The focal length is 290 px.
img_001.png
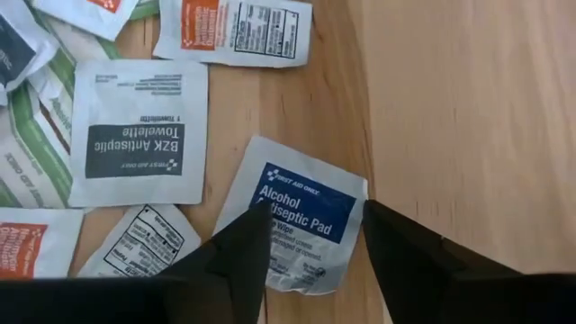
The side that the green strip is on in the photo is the left.
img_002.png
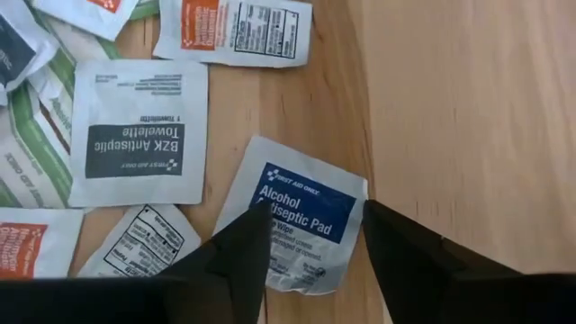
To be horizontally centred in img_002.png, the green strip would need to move right.
